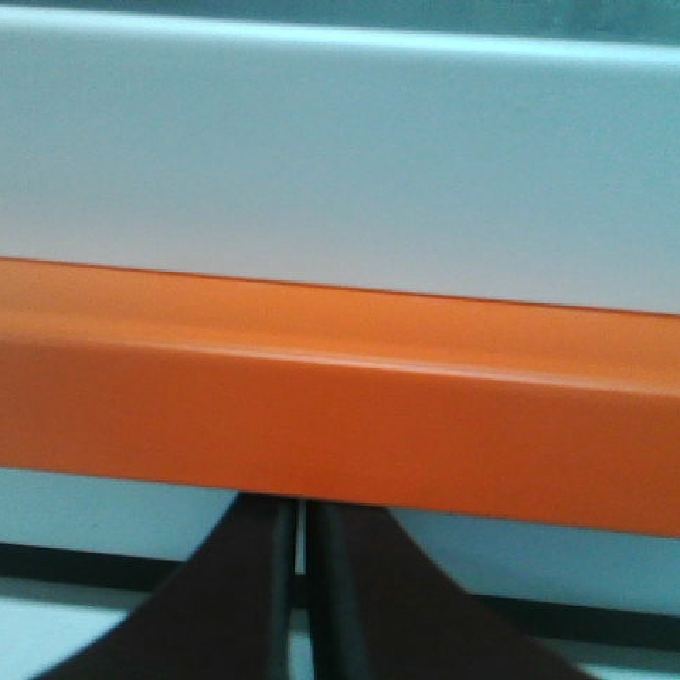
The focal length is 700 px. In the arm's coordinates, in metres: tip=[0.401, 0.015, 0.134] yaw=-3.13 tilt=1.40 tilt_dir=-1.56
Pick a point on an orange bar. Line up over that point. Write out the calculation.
Orange bar: pixel (499, 410)
Going straight down, the gripper lands at: (304, 493)
Error right in the image ~ 0.024 m
Error up in the image ~ -0.018 m (measured in the arm's xy plane; from this camera angle, the point appears above the landing spot)
Image right, in the arm's axes = (cos(yaw), sin(yaw)) = (cos(-3.13), sin(-3.13)) = (-1.000, -0.012)
Image up, in the arm's axes = (-sin(yaw), cos(yaw)) = (0.012, -1.000)
Move = error right * image right + error up * image up = 0.024 * (-1.000, -0.012) + (-0.018) * (0.012, -1.000) = (-0.024, 0.018) m
Target = tip + move = (0.401, 0.015) + (-0.024, 0.018) = (0.377, 0.033) m
Distance to move = sqrt((-0.024)**2 + 0.018**2) = 0.030 m
Lined up before moving (within 0.02 m)? 0.030 >= 0.02, so no
